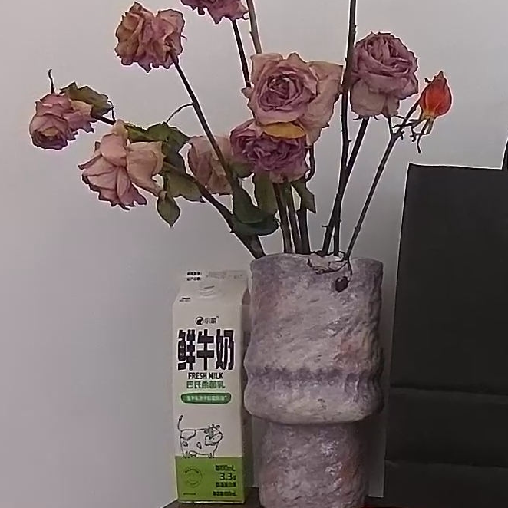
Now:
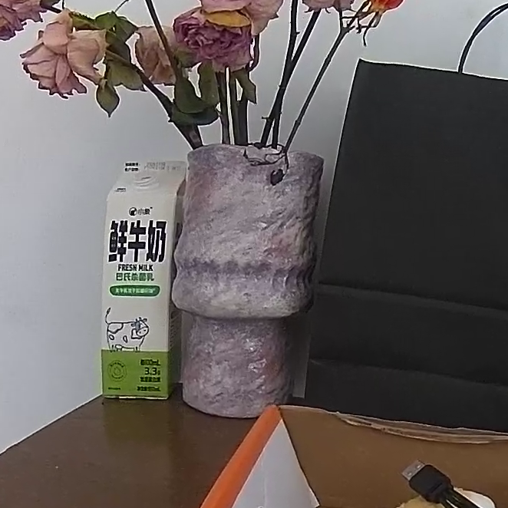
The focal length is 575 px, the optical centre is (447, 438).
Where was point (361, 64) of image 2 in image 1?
[412, 167]
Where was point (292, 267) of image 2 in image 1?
[362, 371]
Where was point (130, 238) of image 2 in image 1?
[198, 346]
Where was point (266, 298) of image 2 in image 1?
[339, 403]
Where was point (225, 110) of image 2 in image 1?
[284, 219]
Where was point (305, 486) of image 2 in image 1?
out of view
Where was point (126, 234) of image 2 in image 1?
[194, 343]
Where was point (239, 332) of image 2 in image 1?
[314, 437]
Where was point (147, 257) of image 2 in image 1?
[217, 365]
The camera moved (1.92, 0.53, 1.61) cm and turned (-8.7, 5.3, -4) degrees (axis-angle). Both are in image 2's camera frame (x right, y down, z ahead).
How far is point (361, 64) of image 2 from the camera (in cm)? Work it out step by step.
Same point in image 1: (412, 167)
Lens distortion: too large to triangulate
Estimated depth ~ 40.4 cm
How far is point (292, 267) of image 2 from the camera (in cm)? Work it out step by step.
Same point in image 1: (362, 371)
Lens distortion: too large to triangulate
Estimated depth ~ 46.8 cm
